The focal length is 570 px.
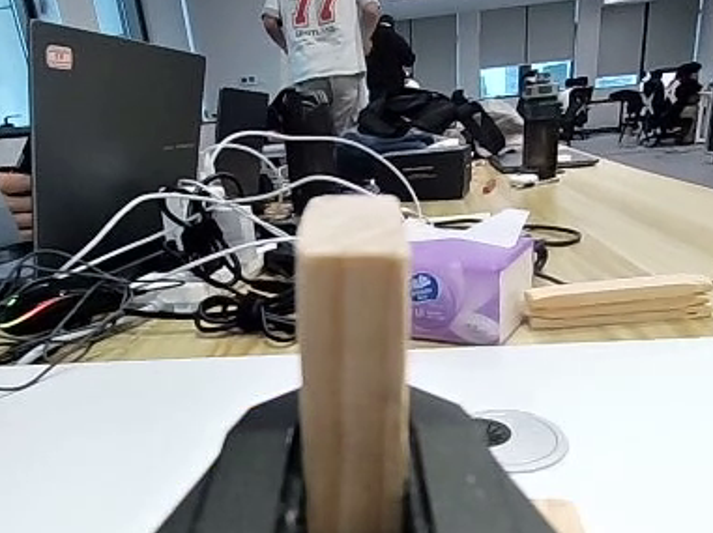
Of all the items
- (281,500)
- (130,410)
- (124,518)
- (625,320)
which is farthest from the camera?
(625,320)

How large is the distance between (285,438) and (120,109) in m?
0.655

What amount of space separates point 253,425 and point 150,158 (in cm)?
70.4

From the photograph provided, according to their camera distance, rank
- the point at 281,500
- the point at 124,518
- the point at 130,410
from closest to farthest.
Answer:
the point at 281,500 < the point at 124,518 < the point at 130,410

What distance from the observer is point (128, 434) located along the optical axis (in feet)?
1.034

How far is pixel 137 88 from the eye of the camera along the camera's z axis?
26.46 inches

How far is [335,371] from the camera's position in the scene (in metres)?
0.066

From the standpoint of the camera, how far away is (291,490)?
6.6 cm

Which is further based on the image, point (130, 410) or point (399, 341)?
point (130, 410)

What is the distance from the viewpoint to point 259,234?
66.9 cm

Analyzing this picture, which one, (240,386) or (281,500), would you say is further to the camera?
(240,386)

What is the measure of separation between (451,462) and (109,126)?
2.144 ft

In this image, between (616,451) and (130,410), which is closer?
(616,451)

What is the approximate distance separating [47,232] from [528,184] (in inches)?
37.61

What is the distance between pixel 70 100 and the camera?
0.569m

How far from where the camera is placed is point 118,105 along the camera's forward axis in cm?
64.6

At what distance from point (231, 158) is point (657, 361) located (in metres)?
0.571

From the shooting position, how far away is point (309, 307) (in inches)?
2.59

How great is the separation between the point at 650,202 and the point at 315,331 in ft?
3.232

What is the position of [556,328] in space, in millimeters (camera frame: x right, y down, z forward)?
(157, 49, 442)

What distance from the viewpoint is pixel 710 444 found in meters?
0.260

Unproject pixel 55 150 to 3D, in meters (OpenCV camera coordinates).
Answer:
(-0.284, -0.107, 0.562)

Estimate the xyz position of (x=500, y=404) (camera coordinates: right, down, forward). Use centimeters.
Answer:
(8.2, 7.8, 31.3)
